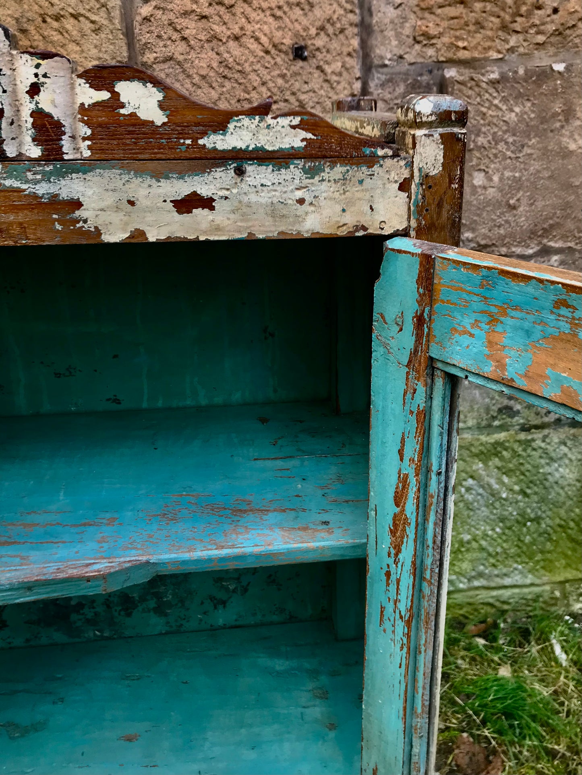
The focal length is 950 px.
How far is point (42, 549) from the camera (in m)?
0.989
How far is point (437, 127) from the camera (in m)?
0.858
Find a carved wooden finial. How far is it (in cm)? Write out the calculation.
Position in the image: (433, 164)
Edges: (431, 94), (438, 242)
Size in the image = √((438 − 431)² + (242 − 94)²) = 148 px
Physical size ≈ 13.5 cm
Distance from the camera = focal length × physical size ÷ size in the image = 950 × 13.5 ÷ 148 = 86.7 cm
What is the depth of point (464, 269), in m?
0.783
